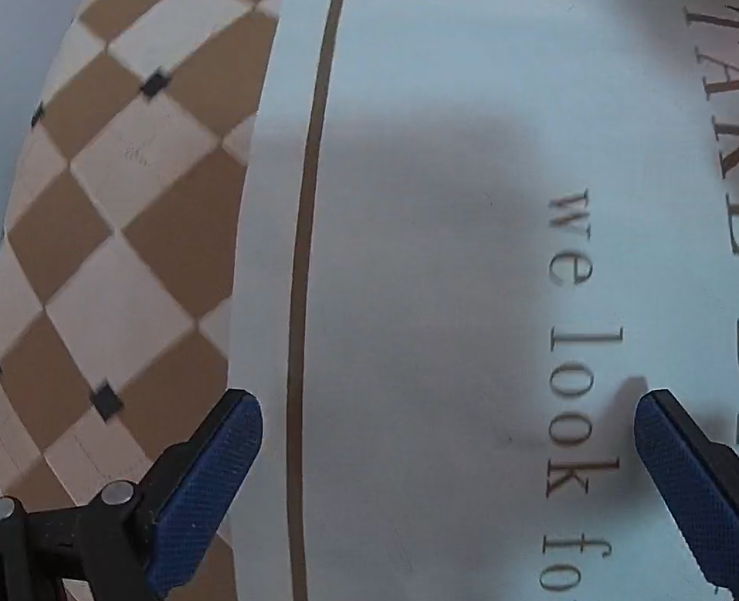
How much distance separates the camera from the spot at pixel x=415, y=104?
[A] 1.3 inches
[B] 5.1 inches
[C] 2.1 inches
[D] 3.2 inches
[B]
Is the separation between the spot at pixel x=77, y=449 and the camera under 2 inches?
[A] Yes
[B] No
[B]
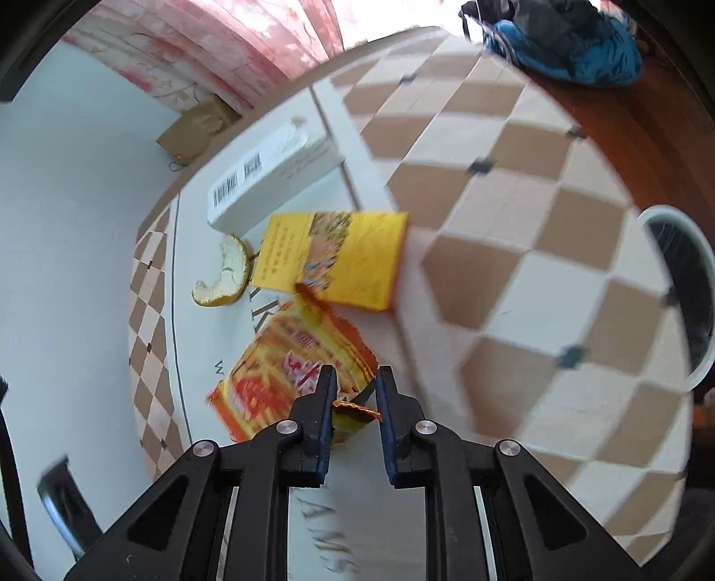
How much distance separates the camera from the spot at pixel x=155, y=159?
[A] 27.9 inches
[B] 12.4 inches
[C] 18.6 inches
[A]
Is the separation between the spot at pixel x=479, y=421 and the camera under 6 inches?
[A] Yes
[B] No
[A]
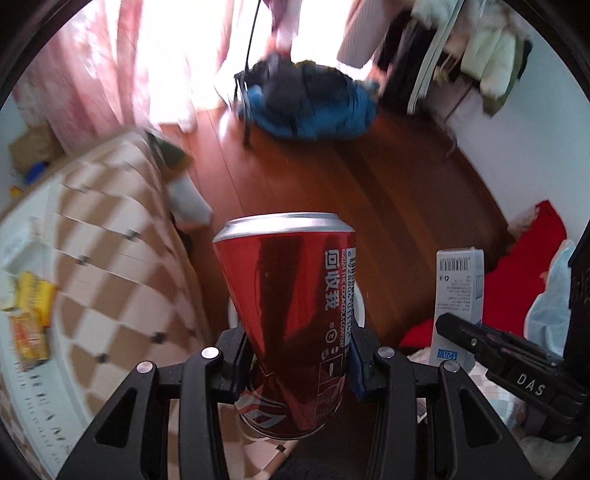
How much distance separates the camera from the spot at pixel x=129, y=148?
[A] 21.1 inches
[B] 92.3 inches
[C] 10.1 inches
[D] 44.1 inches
[C]
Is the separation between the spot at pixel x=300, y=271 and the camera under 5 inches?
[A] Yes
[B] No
[A]
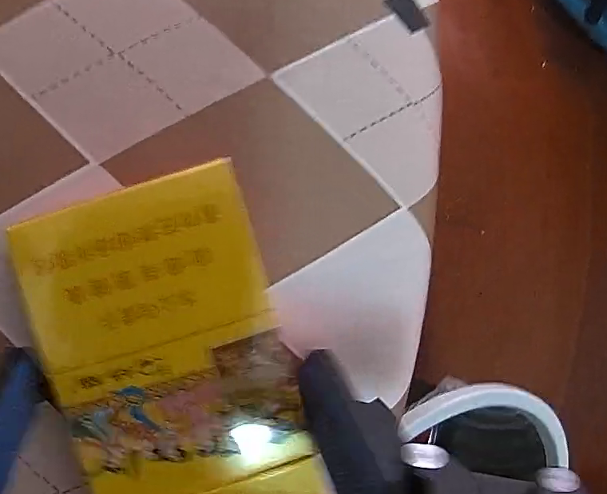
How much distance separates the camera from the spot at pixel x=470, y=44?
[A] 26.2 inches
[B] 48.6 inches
[A]
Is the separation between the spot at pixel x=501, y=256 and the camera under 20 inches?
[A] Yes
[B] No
[B]
